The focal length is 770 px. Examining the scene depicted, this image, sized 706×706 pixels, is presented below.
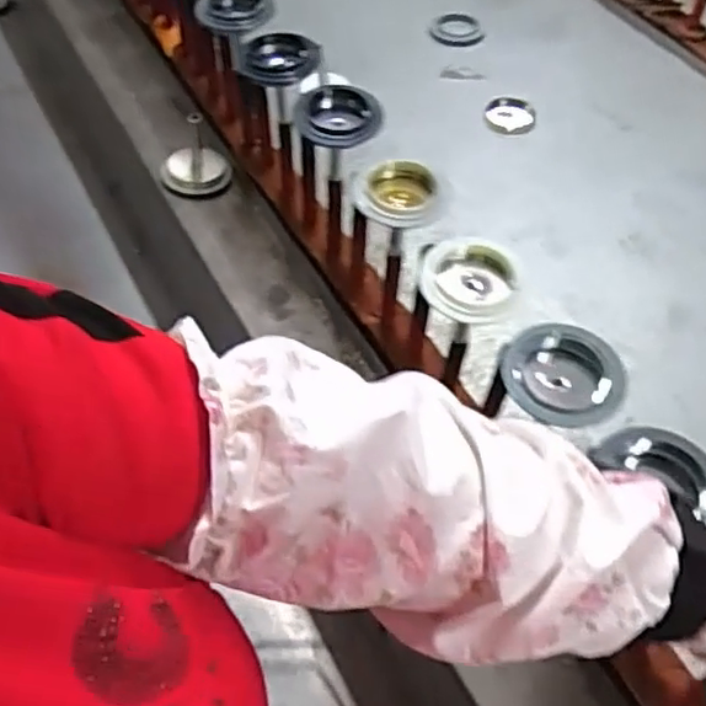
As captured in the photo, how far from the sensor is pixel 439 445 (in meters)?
0.331

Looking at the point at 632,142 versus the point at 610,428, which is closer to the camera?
the point at 610,428

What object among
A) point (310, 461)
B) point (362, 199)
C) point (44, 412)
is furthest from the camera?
point (362, 199)

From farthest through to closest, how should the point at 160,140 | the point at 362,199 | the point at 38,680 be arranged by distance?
1. the point at 160,140
2. the point at 362,199
3. the point at 38,680

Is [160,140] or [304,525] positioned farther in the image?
[160,140]

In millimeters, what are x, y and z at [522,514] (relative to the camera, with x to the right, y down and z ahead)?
(76, 72, 349)

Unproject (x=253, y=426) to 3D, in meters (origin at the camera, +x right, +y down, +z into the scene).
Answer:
(-0.040, 0.029, 0.310)

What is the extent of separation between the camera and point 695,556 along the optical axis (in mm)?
340

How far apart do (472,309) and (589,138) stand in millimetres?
529

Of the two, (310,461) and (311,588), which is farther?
(311,588)

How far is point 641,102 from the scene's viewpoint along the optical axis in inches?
39.66

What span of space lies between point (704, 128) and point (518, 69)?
260 millimetres

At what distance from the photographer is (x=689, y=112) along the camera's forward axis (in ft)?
3.272

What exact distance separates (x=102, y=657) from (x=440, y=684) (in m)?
0.503

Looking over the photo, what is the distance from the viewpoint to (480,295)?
22.52 inches

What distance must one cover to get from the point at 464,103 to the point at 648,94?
0.789 ft

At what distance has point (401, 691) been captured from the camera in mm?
710

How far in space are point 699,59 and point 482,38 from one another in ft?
0.975

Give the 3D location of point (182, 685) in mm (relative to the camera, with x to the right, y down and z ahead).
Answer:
(-61, 119, 279)

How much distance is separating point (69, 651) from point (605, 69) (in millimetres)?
1040

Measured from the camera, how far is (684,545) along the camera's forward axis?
1.128 ft

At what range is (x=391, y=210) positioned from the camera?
617 mm

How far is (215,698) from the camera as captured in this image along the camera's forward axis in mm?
289
